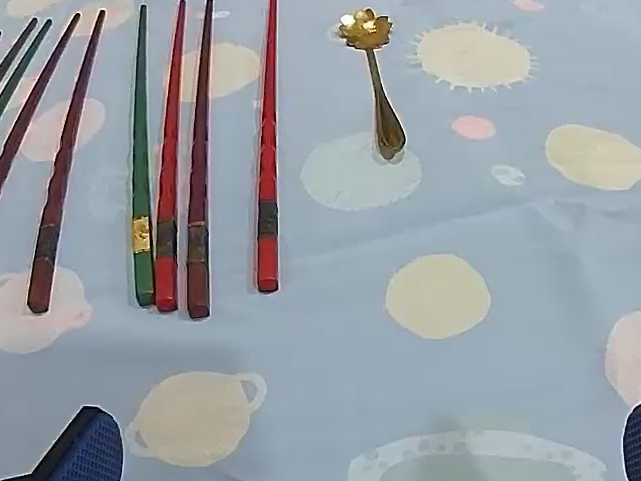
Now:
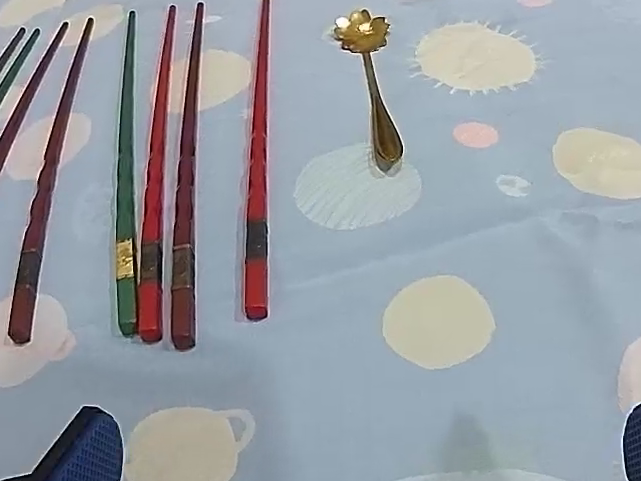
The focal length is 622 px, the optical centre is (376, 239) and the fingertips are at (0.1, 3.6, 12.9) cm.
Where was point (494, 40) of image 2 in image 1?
[491, 41]
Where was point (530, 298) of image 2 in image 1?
[523, 277]
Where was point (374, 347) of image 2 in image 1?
[378, 318]
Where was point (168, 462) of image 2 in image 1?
[182, 422]
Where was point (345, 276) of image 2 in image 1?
[351, 253]
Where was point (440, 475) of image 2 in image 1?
[439, 435]
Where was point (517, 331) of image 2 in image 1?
[511, 307]
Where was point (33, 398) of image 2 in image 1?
[50, 363]
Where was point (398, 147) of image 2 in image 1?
[400, 137]
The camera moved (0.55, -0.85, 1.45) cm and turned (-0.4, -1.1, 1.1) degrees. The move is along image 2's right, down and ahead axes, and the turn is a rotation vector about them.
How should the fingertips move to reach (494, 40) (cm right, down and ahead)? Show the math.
In image 1: (491, 41)
Lens distortion: small
Without the rotation = (491, 41) rotated by (0.4, 1.1, -1.1) degrees = (500, 33)
Shift in y = 33 - 40 = -7 px, too small to triangulate
Estimated depth ≈ 31.6 cm
Right of the camera ≈ 6.3 cm
Down from the camera ≈ -10.7 cm
Offset = (right, down, depth) - fingertips = (6.3, -10.7, 31.6) - (0.1, 3.6, 12.9) = (6.2, -14.3, 18.7) cm
Between the fingers? no
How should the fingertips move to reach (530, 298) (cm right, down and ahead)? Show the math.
In image 1: (523, 277)
Lens distortion: small
Without the rotation = (523, 277) rotated by (0.4, 1.1, -1.1) degrees = (536, 270)
Shift in y = 270 - 298 = -28 px
Pixels from centre = 270 - 239 = 31 px
Depth = (focal length × move down - pixels from centre × move ahead) / shift = (622 × (-0.85) - 31 × 1.45) / (-28) = (-528.7 - 44.95) / (-28) = -573.65 / (-28) = 20.5 cm
Right of the camera = (x - centre x) × depth / focal length = (530 - 376) × 20.5 / 622 = 5.1 cm
Down from the camera = (y - centre y) × depth / focal length = (298 - 239) × 20.5 / 622 = 1.9 cm
Offset = (right, down, depth) - fingertips = (5.1, 1.9, 20.5) - (0.1, 3.6, 12.9) = (5.0, -1.7, 7.6) cm
Between the fingers? no
